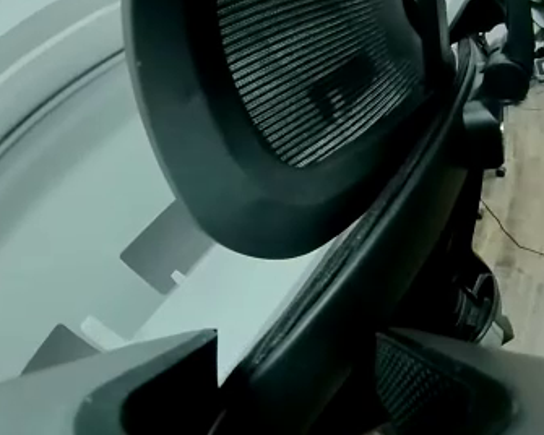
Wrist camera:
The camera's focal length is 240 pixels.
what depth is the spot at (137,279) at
38.7 in
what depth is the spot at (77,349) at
27.4 in
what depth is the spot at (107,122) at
40.3 in
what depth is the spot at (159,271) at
35.0 in
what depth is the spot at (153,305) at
37.6 in
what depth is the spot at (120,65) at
40.7 in
